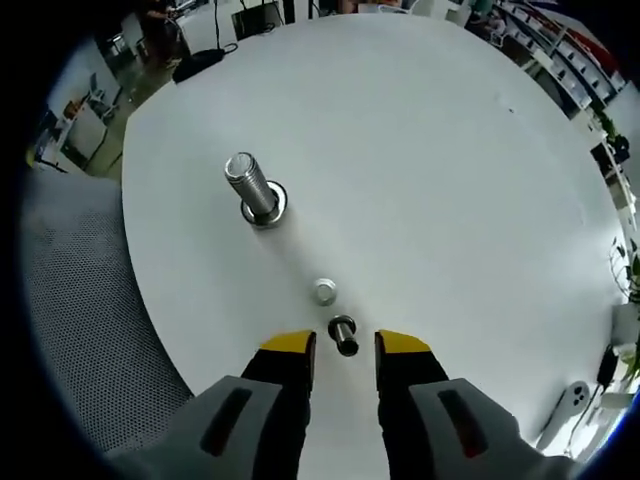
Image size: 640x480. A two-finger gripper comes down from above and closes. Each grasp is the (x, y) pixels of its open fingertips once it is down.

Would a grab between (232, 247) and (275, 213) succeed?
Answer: No

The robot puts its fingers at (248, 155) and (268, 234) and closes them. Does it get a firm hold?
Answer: Yes

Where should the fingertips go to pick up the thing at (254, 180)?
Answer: [[229, 210], [281, 174]]

